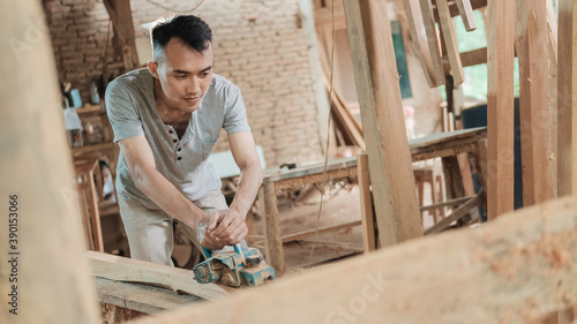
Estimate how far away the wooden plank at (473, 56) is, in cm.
491.4
